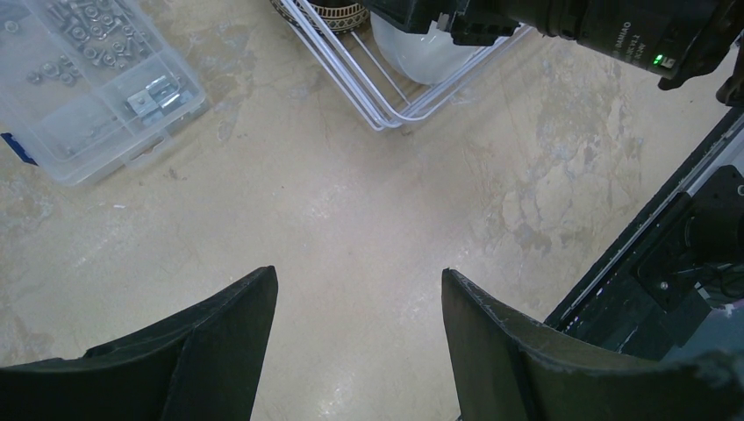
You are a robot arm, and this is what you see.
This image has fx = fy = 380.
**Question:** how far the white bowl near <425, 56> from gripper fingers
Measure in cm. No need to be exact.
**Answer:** Approx. 27 centimetres

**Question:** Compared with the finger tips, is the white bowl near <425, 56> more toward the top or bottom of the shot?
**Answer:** Top

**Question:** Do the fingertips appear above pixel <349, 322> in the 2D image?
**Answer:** Yes

